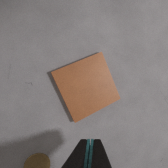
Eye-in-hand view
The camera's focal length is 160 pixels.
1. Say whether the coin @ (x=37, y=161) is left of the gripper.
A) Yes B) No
A) Yes
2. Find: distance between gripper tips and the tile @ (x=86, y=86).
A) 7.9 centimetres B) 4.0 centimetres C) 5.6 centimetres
C) 5.6 centimetres
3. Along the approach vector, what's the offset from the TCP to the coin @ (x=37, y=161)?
1.2 centimetres
